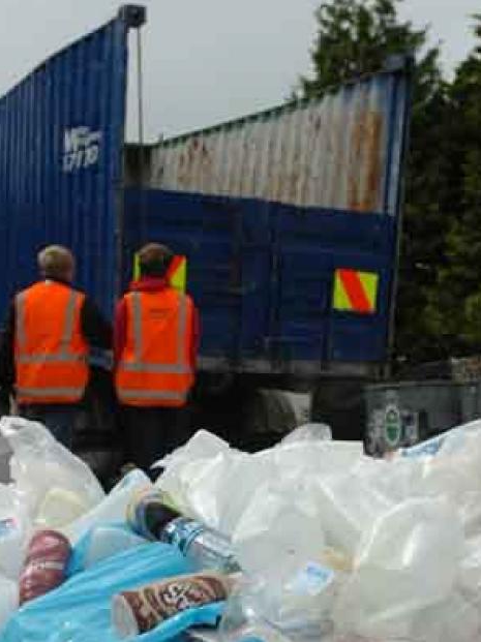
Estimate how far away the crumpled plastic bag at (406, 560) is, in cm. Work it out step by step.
Opposite edges: (410, 498), (409, 641)
True span ~ 26.2 cm
Apparent span = sqrt((410 - 409)**2 + (641 - 498)**2) = 143 px
Focal length ~ 1350 px
Distance from the camera = focal length * true span / apparent span = 1350 * 26.2 / 143 = 247.3 cm
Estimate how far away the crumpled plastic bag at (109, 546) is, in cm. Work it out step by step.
Opposite edges: (67, 573), (144, 538)
True span ~ 18.9 cm
Apparent span = sqrt((144 - 67)**2 + (573 - 538)**2) = 85 px
Distance from the camera = focal length * true span / apparent span = 1350 * 18.9 / 85 = 300.2 cm
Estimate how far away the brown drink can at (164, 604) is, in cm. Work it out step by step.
Opposite edges: (112, 618), (233, 581)
True span ~ 23.6 cm
Apparent span = sqrt((233 - 112)**2 + (618 - 581)**2) = 127 px
Distance from the camera = focal length * true span / apparent span = 1350 * 23.6 / 127 = 250.9 cm
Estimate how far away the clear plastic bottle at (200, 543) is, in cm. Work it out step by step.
Opposite edges: (165, 525), (239, 567)
True span ~ 17.6 cm
Apparent span = sqrt((239 - 165)**2 + (567 - 525)**2) = 85 px
Distance from the camera = focal length * true span / apparent span = 1350 * 17.6 / 85 = 279.5 cm
